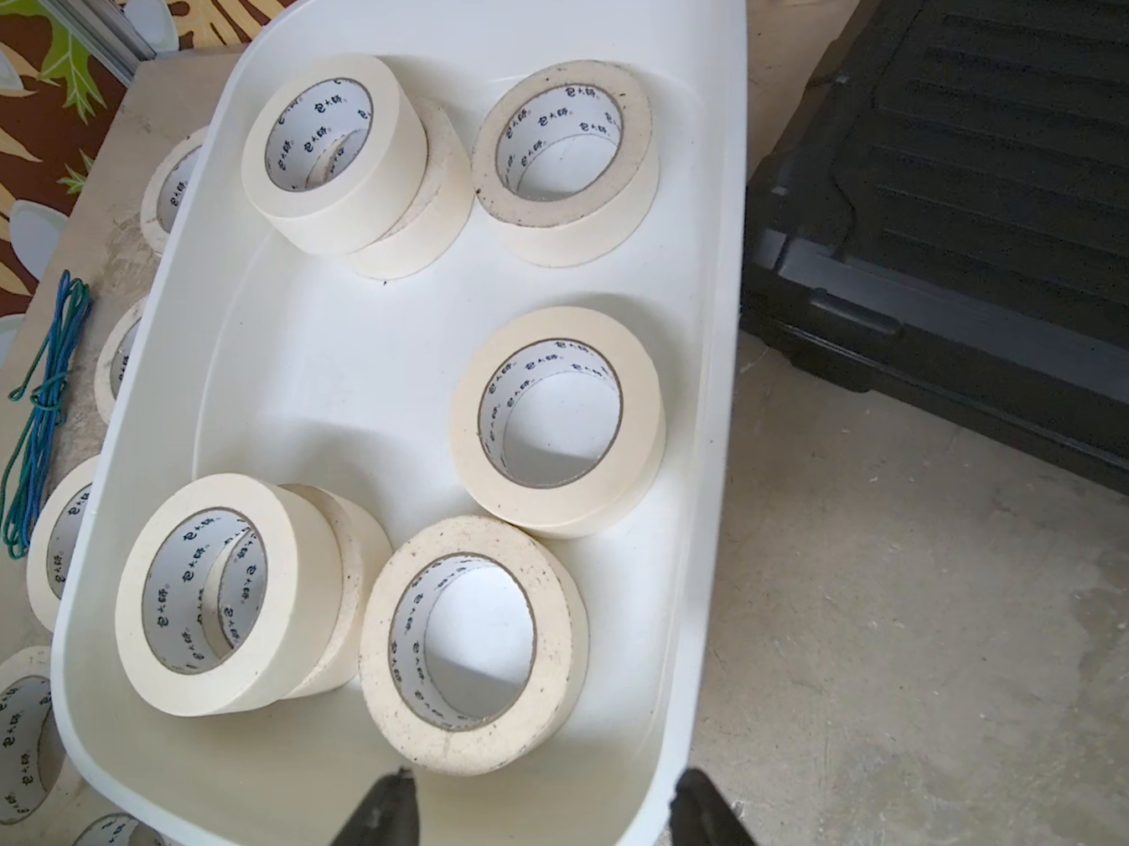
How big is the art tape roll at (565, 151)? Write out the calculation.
Actual span ~ 12.0 cm
Edge pixels: (551, 67), (579, 263)
Span in pixels = sqrt((579 - 551)**2 + (263 - 67)**2) = 198 px
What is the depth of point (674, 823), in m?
0.096
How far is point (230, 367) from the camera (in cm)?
37.6
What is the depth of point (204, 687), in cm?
27.7
